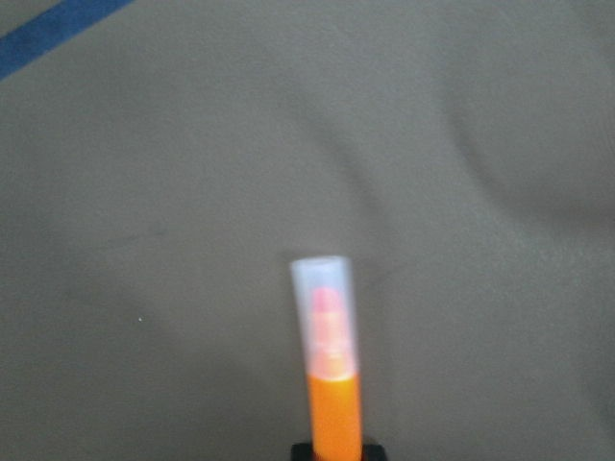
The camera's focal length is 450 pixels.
Operator: Between pixel (x=129, y=358) and pixel (x=409, y=26), how far is it, in cm?
Robot: 13.7 centimeters.
Operator: How far away from the viewer does pixel (x=80, y=247) sit, in cm?
Robot: 14.1 centimeters.
Operator: What is the Euclidean distance between pixel (x=52, y=261) and pixel (x=487, y=105), in cm?
Robot: 14.5 centimeters.
Operator: Can you tell how far pixel (x=129, y=358) is from the camera, in cm?
Robot: 14.7 centimeters.
Operator: Let me check the distance from pixel (x=292, y=56) to pixel (x=80, y=247). Give it in cm.
Robot: 8.9 centimeters.
Operator: Checking: how far is pixel (x=487, y=105) from my camera right now, in cm?
Robot: 13.9 centimeters.
Operator: Work out how far pixel (x=52, y=261) is from the camera's viewpoint. Give it in cm.
Robot: 14.2 centimeters.
Operator: the depth at pixel (x=409, y=26), in cm?
Robot: 13.5 centimeters.
